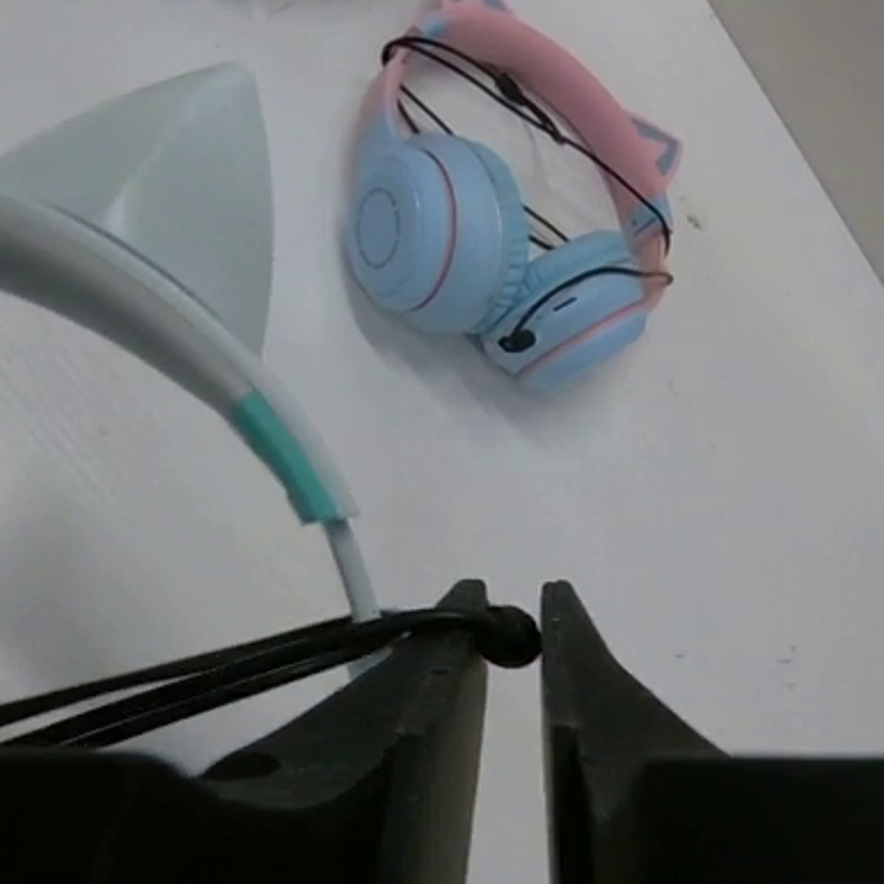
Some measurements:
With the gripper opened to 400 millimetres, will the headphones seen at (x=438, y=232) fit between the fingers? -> yep
